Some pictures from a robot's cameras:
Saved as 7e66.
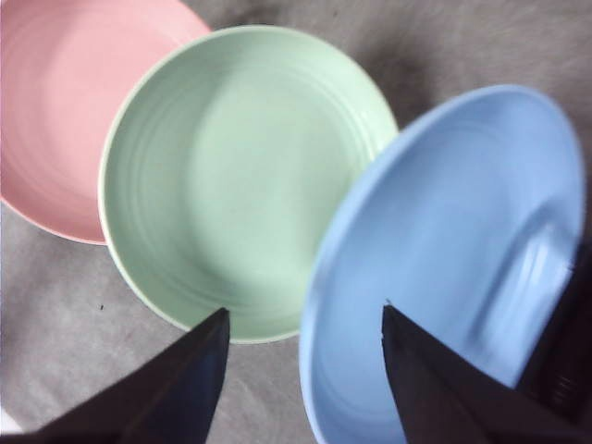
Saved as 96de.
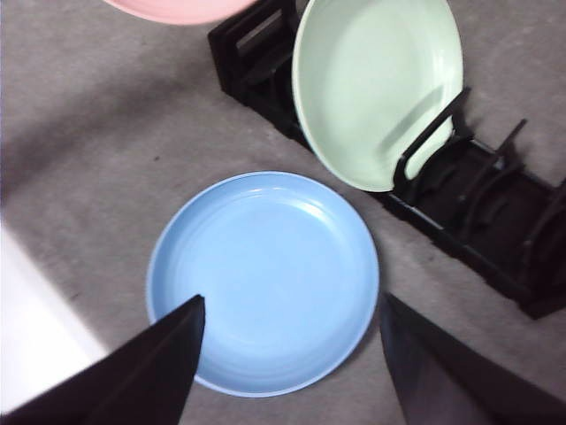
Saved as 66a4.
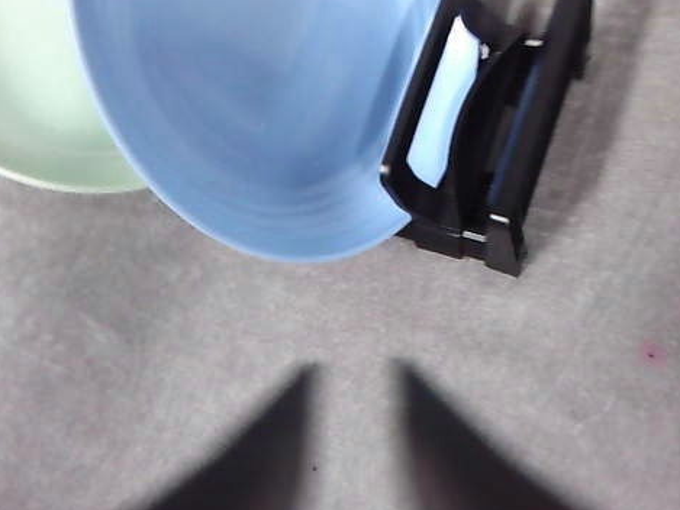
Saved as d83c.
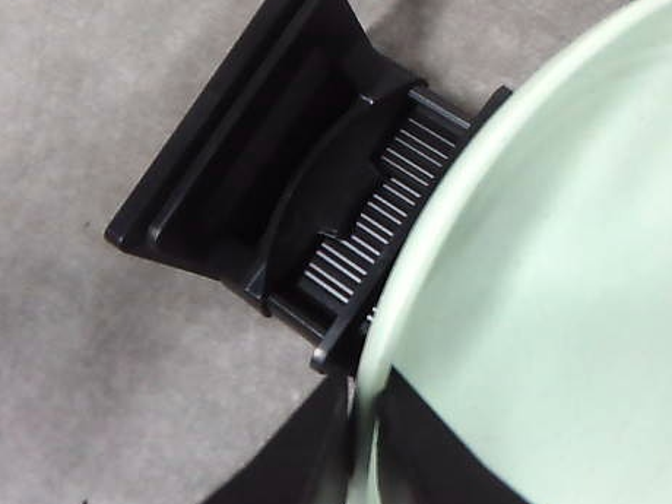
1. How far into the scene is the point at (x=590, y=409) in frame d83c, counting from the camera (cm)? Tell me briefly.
Maybe 17.9 cm.
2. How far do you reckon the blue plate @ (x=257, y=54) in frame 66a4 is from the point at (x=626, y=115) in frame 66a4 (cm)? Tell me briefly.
Roughly 17.6 cm in a straight line.
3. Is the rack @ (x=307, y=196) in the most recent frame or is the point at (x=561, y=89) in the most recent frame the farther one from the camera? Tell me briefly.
the rack @ (x=307, y=196) in the most recent frame
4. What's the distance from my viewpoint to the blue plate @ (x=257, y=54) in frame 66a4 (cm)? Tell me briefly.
It's about 27.6 cm away.
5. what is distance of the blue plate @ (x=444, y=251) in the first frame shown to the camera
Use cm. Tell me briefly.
Approximately 21.5 cm.
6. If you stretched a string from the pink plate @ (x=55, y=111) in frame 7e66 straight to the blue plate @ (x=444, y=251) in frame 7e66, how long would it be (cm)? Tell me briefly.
29.4 cm
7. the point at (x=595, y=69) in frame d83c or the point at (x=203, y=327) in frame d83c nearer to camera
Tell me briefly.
That would be the point at (x=595, y=69) in frame d83c.
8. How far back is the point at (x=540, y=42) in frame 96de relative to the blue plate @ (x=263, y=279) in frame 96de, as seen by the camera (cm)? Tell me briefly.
The point at (x=540, y=42) in frame 96de is farther by 12.1 cm.
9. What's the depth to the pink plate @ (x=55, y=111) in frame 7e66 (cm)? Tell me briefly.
I'd say 31.5 cm.
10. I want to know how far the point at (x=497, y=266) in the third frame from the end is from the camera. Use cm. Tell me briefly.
Roughly 34.3 cm.
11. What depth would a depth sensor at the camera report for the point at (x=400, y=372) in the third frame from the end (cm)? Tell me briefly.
About 10.1 cm.
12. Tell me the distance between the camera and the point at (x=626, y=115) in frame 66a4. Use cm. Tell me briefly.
I'd say 30.8 cm.
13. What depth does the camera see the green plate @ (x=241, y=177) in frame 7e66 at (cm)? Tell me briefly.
That's 27.4 cm.
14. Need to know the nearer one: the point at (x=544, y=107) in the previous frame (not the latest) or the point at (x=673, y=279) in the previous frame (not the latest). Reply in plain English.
The point at (x=544, y=107) in the previous frame (not the latest), by the look of it.
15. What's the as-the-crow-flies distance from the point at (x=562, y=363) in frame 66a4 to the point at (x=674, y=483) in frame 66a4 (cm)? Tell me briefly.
That's roughly 6.2 cm.
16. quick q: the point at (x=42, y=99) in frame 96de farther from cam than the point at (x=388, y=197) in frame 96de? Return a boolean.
true
